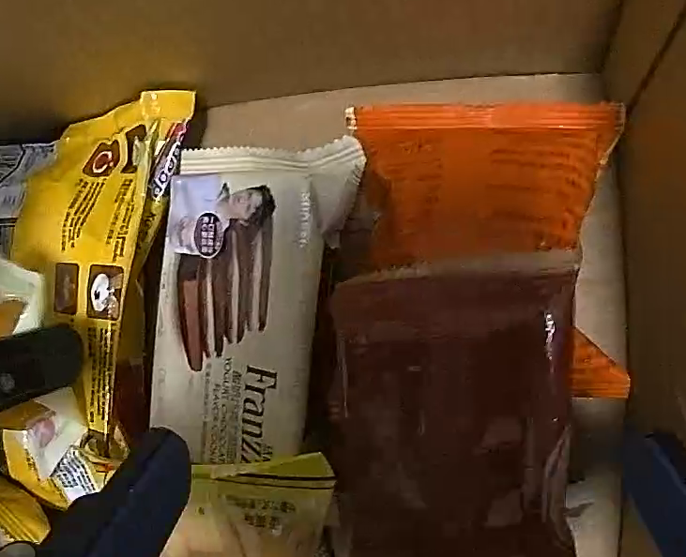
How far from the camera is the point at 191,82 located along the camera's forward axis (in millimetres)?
213

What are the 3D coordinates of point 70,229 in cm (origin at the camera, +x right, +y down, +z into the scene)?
(-10.6, -1.9, 20.7)

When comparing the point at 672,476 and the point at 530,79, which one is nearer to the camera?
the point at 672,476

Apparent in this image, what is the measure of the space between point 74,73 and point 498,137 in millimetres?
162

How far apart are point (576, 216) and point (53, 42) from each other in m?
0.188

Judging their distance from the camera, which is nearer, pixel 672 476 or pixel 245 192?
pixel 672 476

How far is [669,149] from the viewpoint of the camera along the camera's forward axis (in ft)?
0.446

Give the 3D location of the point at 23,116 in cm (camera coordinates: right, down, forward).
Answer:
(-15.0, -7.3, 23.1)

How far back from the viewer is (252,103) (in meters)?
0.232

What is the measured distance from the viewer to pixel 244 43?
188 millimetres

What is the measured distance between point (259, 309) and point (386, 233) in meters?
0.048

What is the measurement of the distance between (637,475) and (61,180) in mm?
227

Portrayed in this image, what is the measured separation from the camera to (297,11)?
169mm

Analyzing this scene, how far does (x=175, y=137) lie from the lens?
214 millimetres

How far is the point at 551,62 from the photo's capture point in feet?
0.627

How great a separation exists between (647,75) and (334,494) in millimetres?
151

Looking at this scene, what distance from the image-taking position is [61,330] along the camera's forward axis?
0.185 meters

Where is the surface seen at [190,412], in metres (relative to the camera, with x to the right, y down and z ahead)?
(-0.055, 0.048, 0.199)

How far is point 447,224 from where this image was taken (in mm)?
170

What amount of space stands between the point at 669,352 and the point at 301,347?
11.1cm
